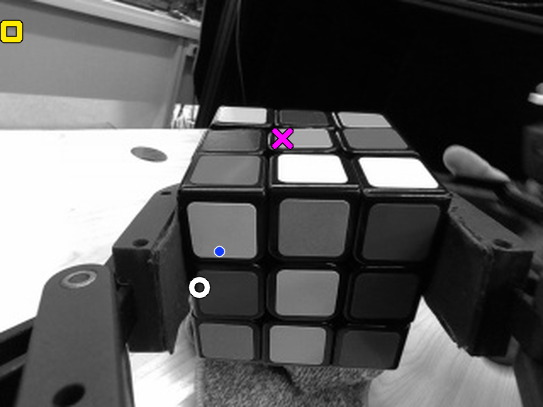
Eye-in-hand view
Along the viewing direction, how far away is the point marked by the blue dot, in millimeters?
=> Approximately 88 millimeters.
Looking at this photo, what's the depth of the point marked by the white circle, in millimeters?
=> Approximately 93 millimeters.
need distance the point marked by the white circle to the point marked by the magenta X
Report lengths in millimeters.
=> Approximately 46 millimeters.
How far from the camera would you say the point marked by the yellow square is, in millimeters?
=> Approximately 1233 millimeters.
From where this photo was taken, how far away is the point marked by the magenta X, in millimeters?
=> Approximately 103 millimeters.
